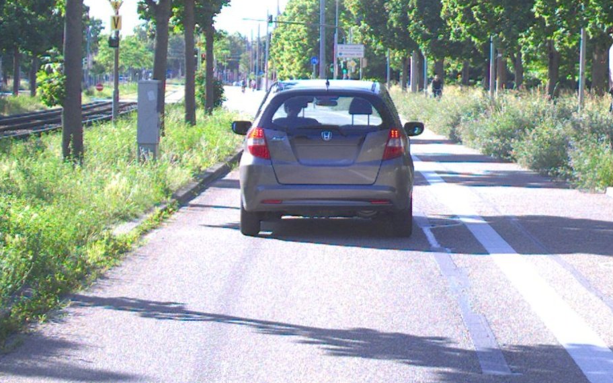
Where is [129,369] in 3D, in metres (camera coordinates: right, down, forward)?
(-0.93, 0.93, 12.19)

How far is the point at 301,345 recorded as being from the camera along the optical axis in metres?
13.4

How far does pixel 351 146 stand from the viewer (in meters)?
21.1

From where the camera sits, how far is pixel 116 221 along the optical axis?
19.9m

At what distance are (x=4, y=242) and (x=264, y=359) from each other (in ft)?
10.3

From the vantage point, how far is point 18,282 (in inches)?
539

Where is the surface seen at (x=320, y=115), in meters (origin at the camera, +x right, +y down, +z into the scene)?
(0.13, -0.70, 21.18)

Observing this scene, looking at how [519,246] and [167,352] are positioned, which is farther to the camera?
[519,246]

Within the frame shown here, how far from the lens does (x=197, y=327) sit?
14093 mm

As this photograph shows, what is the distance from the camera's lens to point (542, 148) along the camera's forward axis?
131 ft

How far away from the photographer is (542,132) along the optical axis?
138ft

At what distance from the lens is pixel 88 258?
17.8 meters

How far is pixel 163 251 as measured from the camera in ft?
65.2

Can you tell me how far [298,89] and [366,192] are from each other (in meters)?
1.20

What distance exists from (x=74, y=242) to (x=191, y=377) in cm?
593

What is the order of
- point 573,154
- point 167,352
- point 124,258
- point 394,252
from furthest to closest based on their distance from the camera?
1. point 573,154
2. point 394,252
3. point 124,258
4. point 167,352

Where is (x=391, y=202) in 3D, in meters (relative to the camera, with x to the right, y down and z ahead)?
(0.78, 0.10, 21.22)

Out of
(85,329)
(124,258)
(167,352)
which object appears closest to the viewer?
(167,352)

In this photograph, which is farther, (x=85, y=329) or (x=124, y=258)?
(x=124, y=258)

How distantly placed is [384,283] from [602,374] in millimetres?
5148

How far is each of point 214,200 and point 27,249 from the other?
13.2 meters

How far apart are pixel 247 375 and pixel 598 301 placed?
4737 millimetres
